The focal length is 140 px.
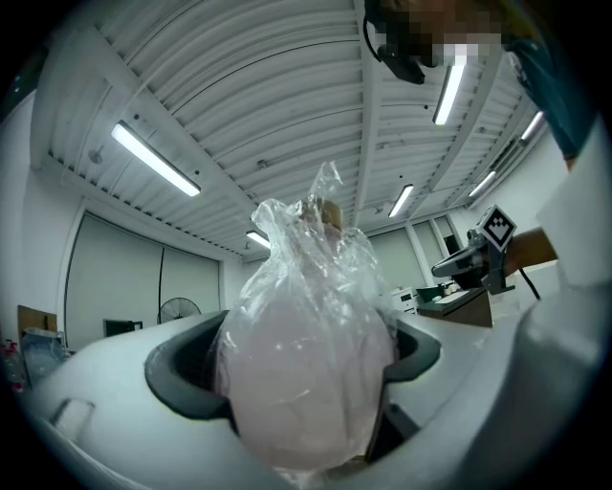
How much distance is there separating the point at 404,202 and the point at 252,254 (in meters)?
5.018

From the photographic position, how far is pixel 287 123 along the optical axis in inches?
51.10

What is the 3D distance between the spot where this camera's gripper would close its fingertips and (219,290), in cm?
452.6

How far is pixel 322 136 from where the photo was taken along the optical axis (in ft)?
4.978

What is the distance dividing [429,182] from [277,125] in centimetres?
355.7

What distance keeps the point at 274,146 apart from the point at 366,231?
374.6cm

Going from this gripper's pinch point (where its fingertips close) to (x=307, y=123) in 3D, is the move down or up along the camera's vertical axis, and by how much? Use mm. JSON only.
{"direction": "up", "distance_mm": 1381}

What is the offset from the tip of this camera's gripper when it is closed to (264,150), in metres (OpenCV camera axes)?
(-0.483, -1.184, 1.448)

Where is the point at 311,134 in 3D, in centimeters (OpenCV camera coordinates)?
(9.5, -129.2, 147.6)

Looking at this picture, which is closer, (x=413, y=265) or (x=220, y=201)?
(x=220, y=201)

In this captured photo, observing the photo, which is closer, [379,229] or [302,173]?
[302,173]

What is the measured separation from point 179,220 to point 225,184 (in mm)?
1632

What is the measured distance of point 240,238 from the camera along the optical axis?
11.887 feet

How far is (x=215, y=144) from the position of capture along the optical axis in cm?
130.2

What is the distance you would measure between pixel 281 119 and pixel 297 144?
1.281 feet

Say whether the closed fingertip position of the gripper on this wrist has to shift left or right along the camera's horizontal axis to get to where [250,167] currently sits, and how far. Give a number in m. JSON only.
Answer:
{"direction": "left", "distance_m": 0.725}

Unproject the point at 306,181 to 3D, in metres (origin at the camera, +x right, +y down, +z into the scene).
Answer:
(0.051, -0.984, 2.193)

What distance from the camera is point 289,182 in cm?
215.0

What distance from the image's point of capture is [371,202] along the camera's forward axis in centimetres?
315.1

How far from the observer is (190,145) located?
1.123 meters

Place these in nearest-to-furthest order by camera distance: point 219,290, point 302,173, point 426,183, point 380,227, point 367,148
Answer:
1. point 367,148
2. point 302,173
3. point 426,183
4. point 219,290
5. point 380,227

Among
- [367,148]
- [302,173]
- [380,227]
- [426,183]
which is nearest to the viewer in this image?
[367,148]

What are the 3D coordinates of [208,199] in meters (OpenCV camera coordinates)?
(-1.563, -0.720, 2.090)

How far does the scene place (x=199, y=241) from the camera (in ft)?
10.486

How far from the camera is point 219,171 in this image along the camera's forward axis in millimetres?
1589

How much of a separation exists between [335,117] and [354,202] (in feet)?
6.453

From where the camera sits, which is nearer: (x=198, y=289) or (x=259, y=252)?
(x=198, y=289)
